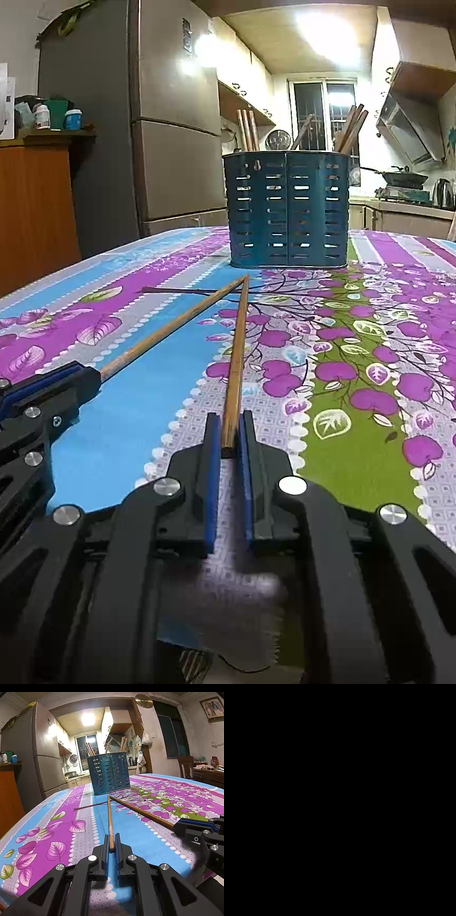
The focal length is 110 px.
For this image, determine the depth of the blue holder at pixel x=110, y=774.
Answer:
Roughly 14.2 inches.
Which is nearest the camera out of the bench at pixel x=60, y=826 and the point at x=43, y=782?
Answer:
The bench at pixel x=60, y=826.
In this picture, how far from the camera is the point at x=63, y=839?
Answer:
Roughly 5.9 inches.
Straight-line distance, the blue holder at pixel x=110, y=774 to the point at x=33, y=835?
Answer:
Roughly 11.8 inches.
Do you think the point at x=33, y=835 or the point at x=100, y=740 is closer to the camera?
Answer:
The point at x=33, y=835.
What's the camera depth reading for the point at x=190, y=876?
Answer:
Roughly 2.3 inches.
